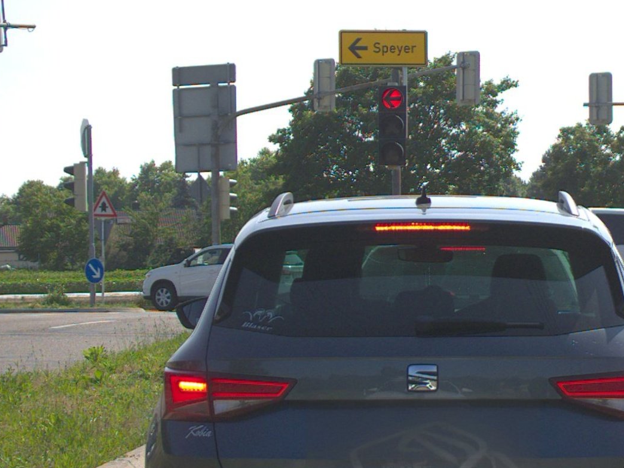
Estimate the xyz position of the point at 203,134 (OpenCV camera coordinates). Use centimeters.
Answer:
(-291, -265, 5535)

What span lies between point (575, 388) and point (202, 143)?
162 feet

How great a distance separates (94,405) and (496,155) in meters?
55.0

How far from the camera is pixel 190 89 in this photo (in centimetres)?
5527

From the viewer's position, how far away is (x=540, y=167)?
237ft

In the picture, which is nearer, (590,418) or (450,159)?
(590,418)

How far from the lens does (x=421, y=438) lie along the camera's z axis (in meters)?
6.03

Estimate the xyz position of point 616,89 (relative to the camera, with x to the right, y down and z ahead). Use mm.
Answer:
(7892, -3735, 52832)

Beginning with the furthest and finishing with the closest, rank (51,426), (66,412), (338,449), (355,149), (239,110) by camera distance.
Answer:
(355,149) → (239,110) → (66,412) → (51,426) → (338,449)

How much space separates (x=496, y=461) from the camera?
602 centimetres

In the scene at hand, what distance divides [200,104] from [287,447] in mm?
49437

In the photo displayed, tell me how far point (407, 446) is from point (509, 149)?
64027 millimetres

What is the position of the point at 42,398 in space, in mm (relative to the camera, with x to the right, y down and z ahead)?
(-2020, 1231, 15481)

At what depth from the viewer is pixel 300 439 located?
238 inches

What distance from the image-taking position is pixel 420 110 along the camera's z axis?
69582mm

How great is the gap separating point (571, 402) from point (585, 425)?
0.09m

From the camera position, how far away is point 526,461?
6006 millimetres

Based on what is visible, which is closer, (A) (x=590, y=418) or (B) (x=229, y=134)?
(A) (x=590, y=418)

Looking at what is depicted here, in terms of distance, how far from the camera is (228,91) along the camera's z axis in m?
54.8

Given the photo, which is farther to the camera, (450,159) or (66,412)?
(450,159)

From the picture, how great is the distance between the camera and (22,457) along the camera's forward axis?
38.1 ft

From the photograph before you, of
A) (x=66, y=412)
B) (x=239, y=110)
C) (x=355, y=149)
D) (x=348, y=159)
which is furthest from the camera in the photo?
(x=348, y=159)

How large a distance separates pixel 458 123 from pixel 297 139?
5.84 meters
